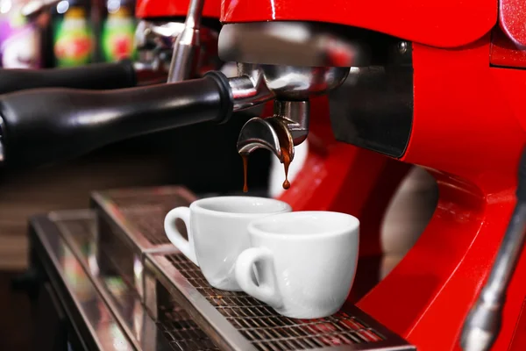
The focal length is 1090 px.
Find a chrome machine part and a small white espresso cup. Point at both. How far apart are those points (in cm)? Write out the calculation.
Chrome machine part: at (290, 45), depth: about 64.3 cm
Small white espresso cup: at (218, 232), depth: about 70.7 cm
Difference across the image: about 12.2 cm
Depth difference = 70.7 - 64.3 = 6.4 cm
Distance = sqrt(difference across the image^2 + depth difference^2) = sqrt(12.2^2 + 6.4^2) = 13.8 cm
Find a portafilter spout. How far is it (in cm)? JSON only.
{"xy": [266, 137], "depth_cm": 67.9}
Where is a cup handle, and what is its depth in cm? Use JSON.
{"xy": [177, 234], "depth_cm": 76.7}
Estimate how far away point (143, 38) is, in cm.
90.9
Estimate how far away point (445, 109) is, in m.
0.655
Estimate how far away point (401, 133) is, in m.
0.671
